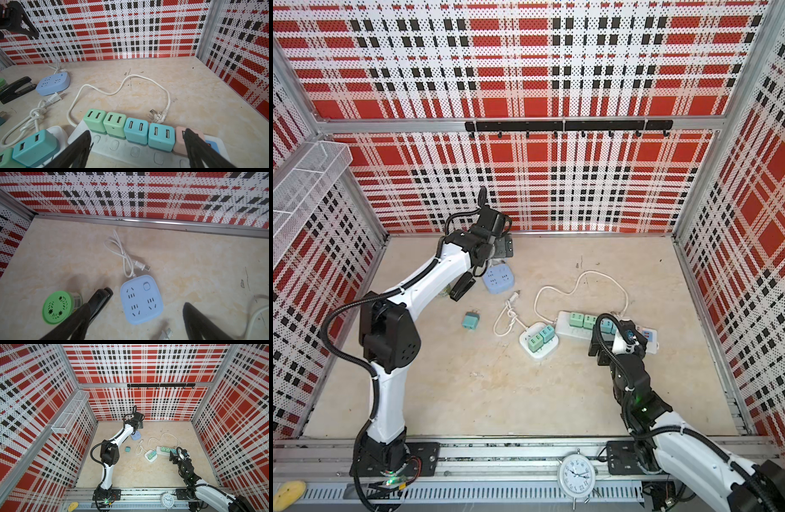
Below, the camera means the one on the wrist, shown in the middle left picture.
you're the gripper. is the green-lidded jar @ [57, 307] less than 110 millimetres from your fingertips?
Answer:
No.
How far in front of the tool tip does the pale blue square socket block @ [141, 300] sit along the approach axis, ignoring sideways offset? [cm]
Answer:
10.3
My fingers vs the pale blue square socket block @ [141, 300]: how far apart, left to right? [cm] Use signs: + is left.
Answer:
-1.6
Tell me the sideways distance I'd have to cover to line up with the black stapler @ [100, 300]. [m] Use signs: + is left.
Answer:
0.084
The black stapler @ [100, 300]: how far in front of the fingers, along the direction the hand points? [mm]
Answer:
96
